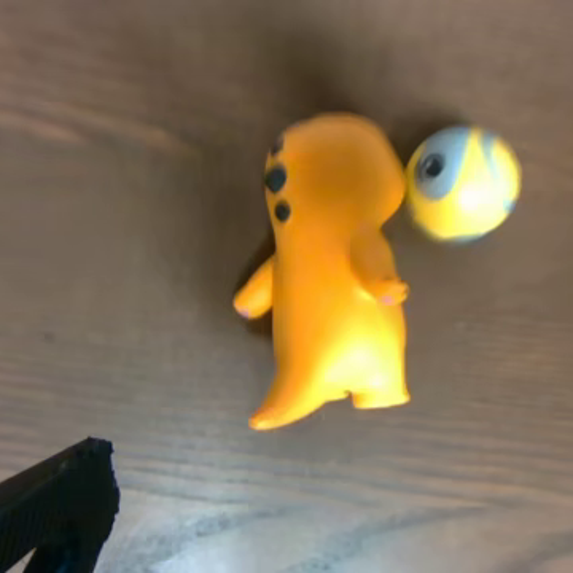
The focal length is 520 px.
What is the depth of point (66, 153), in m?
0.267
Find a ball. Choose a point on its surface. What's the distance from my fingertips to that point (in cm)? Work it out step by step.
Where the fingertips would meet: at (349, 470), depth ~ 9.5 cm
Ball: at (462, 166), depth ~ 24.2 cm
Ahead = object depth - fingertip depth = 24.2 - 9.5 = 14.7 cm
Right of the fingertips ~ 5.2 cm
Down from the fingertips ~ -9.0 cm
Distance = sqrt(ahead**2 + right**2 + down**2) = sqrt(14.7**2 + 5.2**2 + (-9.0)**2) = 18.0 cm
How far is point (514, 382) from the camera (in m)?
0.294
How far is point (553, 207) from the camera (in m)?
0.311
